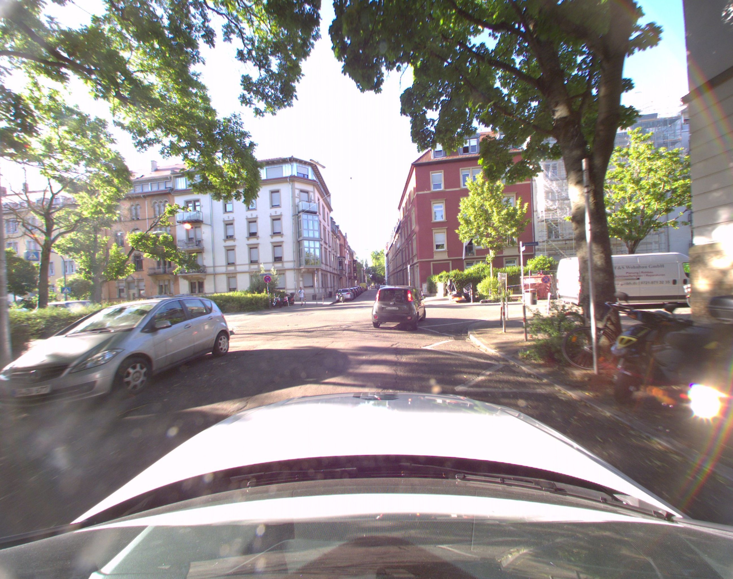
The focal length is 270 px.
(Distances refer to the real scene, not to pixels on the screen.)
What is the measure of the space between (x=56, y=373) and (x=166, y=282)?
38.9 meters

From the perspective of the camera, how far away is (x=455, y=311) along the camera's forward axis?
1413 cm

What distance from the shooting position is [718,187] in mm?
5338

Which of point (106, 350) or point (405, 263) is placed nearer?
point (106, 350)

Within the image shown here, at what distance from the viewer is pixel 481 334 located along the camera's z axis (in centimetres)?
779

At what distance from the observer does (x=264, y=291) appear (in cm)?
2345

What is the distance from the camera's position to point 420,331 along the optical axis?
905 centimetres

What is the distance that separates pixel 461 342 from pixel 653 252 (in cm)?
1158

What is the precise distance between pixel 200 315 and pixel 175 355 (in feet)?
4.05

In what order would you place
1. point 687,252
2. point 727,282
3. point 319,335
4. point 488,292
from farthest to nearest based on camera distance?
point 488,292, point 319,335, point 687,252, point 727,282

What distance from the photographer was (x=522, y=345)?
19.9 ft

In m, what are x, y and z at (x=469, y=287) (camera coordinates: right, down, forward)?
(7.52, 0.01, 21.09)

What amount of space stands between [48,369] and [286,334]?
5904 millimetres

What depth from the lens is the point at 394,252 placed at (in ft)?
200

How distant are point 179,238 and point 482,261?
37281mm

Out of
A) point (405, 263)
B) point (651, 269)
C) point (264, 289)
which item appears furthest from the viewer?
point (405, 263)

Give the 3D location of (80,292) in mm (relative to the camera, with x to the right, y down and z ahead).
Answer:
(-33899, 508, 31889)

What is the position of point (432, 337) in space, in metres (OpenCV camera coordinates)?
(1.81, 1.46, 8.12)

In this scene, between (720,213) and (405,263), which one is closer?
(720,213)

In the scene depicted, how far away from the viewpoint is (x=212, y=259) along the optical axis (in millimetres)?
34625

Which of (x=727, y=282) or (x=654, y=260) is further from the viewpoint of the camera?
(x=654, y=260)

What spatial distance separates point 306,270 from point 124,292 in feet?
85.0

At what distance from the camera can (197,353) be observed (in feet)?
20.1
